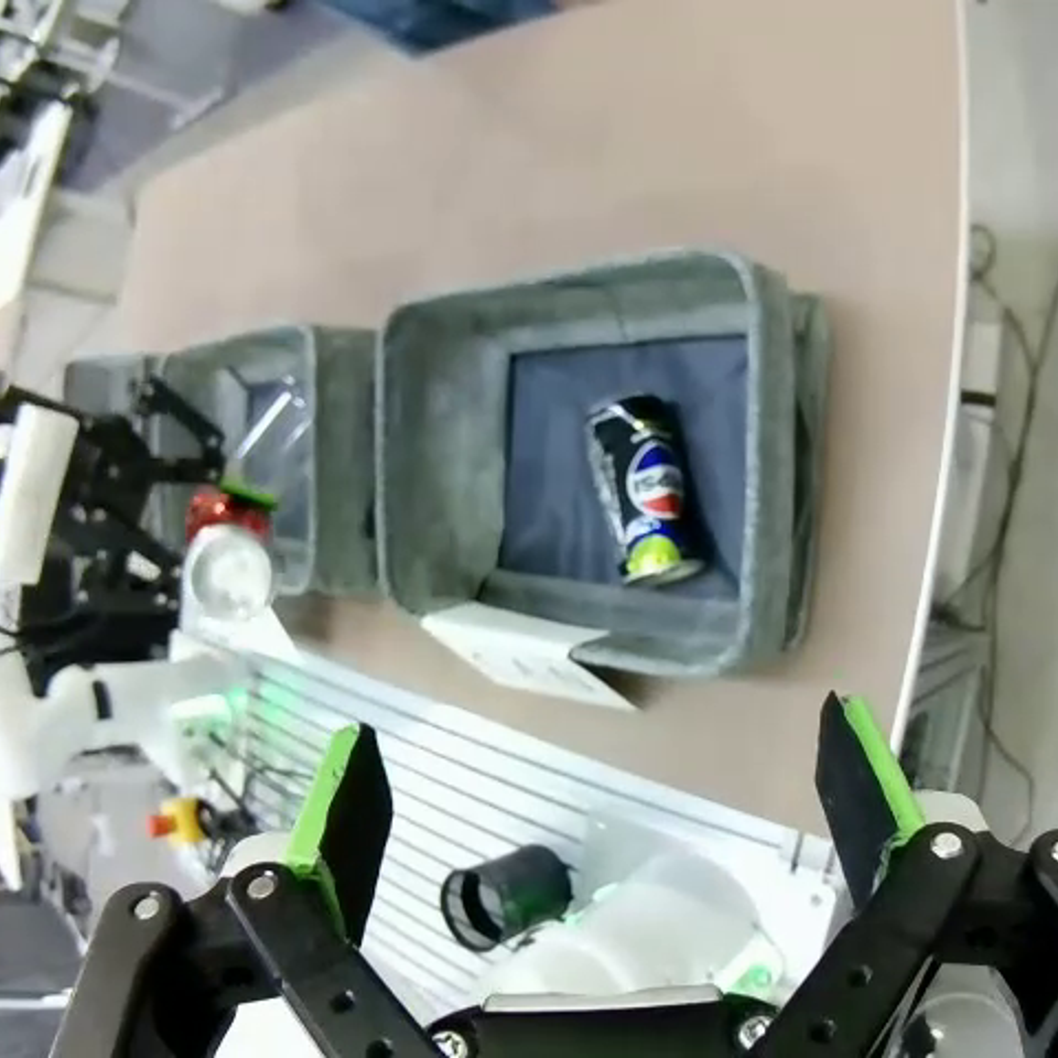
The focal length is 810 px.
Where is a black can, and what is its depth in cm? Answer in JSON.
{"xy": [633, 435], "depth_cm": 48.2}
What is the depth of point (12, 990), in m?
2.84
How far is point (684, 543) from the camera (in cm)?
47.2
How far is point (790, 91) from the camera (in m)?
0.48
